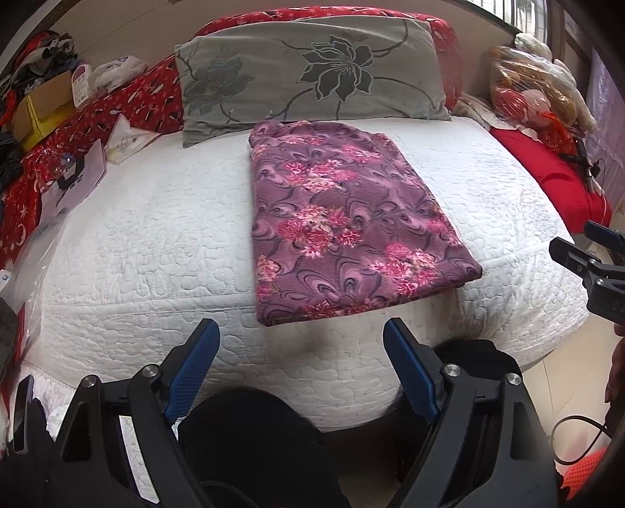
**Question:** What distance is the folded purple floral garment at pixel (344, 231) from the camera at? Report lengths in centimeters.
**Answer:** about 24.1 cm

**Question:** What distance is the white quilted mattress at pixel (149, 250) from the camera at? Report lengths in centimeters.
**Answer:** about 25.3 cm

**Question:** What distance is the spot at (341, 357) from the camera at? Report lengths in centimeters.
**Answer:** about 22.8 cm

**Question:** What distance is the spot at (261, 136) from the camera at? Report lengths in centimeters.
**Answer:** about 35.5 cm

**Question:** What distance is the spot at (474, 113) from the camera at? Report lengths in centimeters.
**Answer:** about 59.5 cm

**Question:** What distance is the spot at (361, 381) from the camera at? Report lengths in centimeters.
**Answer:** about 22.6 cm

